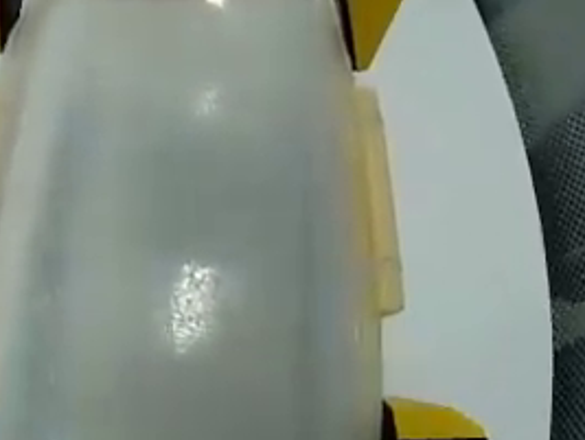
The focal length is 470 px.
Of the spot at pixel (336, 425) and the spot at pixel (437, 75), the lower depth value goes to the spot at pixel (336, 425).
The depth of the spot at pixel (364, 18) is 12.4 cm.
Relative to the spot at pixel (509, 147), the spot at pixel (509, 18) is further back by 4.5 cm.
The z-distance from the camera to the spot at pixel (169, 20) is 15.1 cm.
The spot at pixel (364, 18) and the spot at pixel (437, 75) are 12.5 cm apart.
distance from the spot at pixel (169, 20) to the spot at pixel (509, 18) is roughly 23.8 cm
The spot at pixel (402, 163) appears at a camera distance of 20.9 cm.
The spot at pixel (336, 425) and the spot at pixel (509, 147) sit about 17.6 cm from each other.
